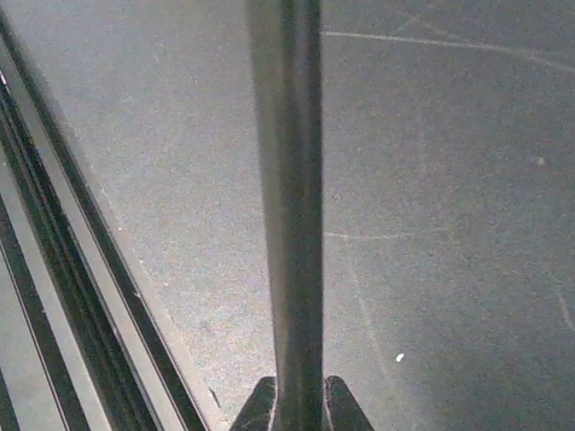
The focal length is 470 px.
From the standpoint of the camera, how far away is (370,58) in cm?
19.8

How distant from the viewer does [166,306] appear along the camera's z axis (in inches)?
7.42

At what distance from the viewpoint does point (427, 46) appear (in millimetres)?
192

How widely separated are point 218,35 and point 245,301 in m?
0.13

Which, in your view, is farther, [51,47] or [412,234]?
[51,47]

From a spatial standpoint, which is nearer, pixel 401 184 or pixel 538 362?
pixel 538 362

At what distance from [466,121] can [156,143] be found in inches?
5.23

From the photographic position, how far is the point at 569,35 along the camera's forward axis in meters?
0.18

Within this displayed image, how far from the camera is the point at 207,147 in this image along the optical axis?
0.21m

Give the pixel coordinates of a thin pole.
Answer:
(286, 186)

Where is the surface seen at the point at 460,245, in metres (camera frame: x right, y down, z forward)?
(0.060, 0.010, 0.162)

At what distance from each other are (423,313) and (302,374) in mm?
101

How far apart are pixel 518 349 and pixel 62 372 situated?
0.17 metres

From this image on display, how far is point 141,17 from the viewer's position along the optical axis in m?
0.25

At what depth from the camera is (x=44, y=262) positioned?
213 millimetres

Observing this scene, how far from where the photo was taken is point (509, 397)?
5.62 inches

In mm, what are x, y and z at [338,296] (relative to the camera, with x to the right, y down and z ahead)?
(18, 29, 169)

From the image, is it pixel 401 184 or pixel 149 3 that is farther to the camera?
pixel 149 3
